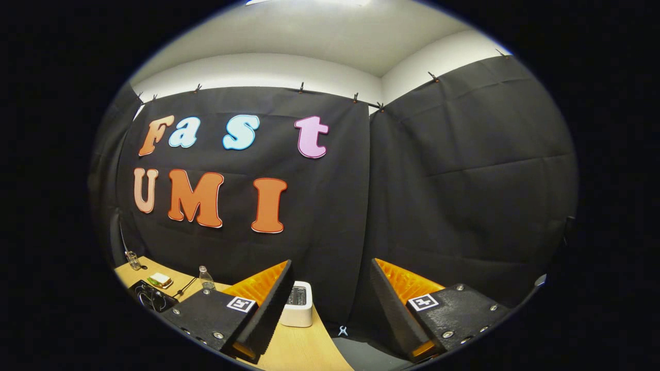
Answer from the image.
Question: is the camera less than 50 inches away from pixel (413, 197)
A: No
B: Yes
Answer: B

Question: Between the toaster at (298, 304) and the bottle at (206, 278), how far is it?
A: 7.1 inches
B: 14.6 inches
Answer: B

Question: Tell me if the bottle at (206, 278) is beyond 9 inches from the camera.
A: No
B: Yes
Answer: B

Question: Identify whichever of the black cloth wall at (464, 180) and pixel (209, 203) lies farther from the camera.
A: pixel (209, 203)
B: the black cloth wall at (464, 180)
Answer: A

Question: What is the direct line distance between pixel (413, 197) and the black cloth wall at (464, 180)?
A: 20.7 inches
B: 10.5 inches
C: 2.7 inches
D: 5.3 inches
Answer: B

Question: So how far is pixel (209, 203) from pixel (459, 229)?
A: 26.7 inches
B: 41.7 inches
Answer: B

Question: Judging from the image, how far is pixel (272, 181) from pixel (299, 87)?
A: 60.2 inches
B: 31.6 inches
Answer: B

